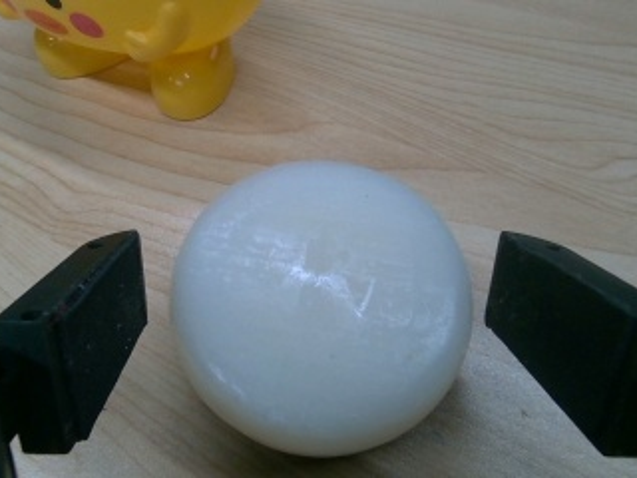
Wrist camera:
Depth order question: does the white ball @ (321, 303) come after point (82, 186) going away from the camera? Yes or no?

No.

